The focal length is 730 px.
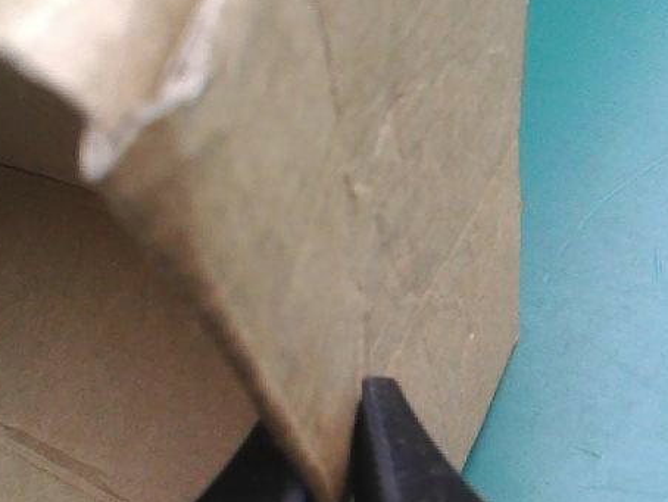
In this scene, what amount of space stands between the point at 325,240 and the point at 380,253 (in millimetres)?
19

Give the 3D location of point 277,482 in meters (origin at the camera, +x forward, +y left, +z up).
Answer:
(0.086, 0.007, -0.027)

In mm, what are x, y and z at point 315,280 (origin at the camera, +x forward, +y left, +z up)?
(88, 2, -4)

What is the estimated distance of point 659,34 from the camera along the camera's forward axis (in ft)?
0.894

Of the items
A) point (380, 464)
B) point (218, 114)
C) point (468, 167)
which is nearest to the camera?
point (218, 114)

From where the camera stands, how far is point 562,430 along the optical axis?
0.216m

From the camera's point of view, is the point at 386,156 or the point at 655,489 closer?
the point at 386,156

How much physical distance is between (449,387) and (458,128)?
0.062 meters

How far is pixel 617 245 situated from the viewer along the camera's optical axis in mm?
239

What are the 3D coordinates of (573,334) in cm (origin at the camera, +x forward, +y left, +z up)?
(22.9, -7.5, -2.6)

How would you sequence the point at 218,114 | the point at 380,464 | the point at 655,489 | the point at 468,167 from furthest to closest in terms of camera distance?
1. the point at 655,489
2. the point at 468,167
3. the point at 380,464
4. the point at 218,114

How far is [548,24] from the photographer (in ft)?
0.942

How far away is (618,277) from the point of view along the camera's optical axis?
23.4cm

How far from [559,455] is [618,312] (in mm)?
49

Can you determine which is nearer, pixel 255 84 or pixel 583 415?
pixel 255 84

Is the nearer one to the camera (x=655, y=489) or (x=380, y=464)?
(x=380, y=464)

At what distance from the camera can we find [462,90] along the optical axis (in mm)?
118

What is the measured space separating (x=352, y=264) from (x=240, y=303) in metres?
0.027

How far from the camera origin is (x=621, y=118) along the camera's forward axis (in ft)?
0.853

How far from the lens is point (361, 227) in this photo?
0.321 feet

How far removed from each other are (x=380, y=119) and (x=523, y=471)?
5.97 inches

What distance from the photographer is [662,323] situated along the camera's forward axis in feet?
0.734

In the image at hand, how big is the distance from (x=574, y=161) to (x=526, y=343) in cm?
7.0
